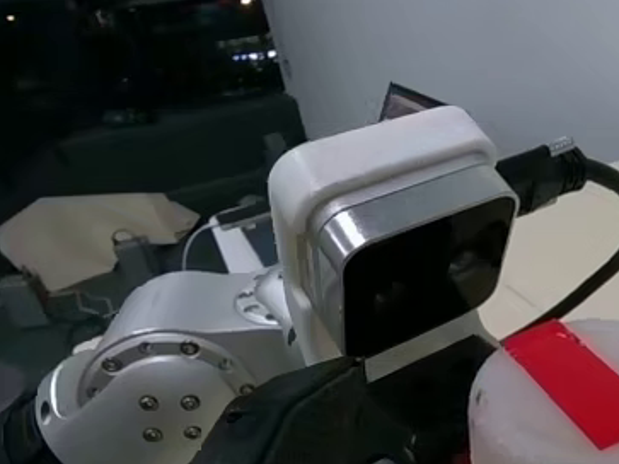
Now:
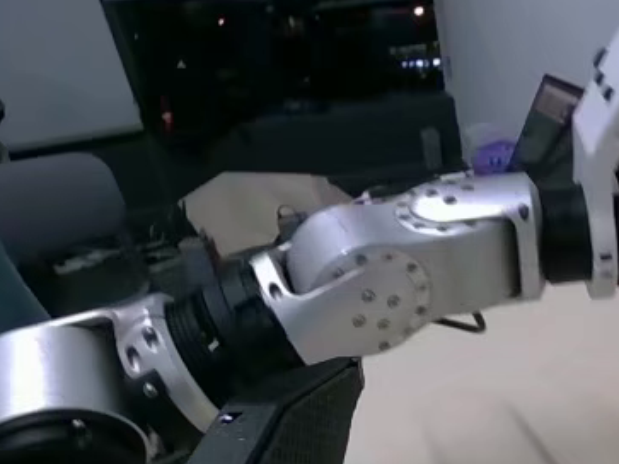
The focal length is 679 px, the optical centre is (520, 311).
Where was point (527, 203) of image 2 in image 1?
moved
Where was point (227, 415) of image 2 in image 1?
on the gripper
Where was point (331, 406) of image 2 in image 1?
on the gripper
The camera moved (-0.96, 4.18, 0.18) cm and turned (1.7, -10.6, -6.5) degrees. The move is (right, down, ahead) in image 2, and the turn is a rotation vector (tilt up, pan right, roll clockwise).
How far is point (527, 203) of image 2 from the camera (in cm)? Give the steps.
Match in image 1: it moved, so can't triangulate
Depth ≈ 28.8 cm
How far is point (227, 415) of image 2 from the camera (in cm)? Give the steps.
Match in image 1: it moves with the camera, so can't triangulate
Depth ≈ 7.7 cm
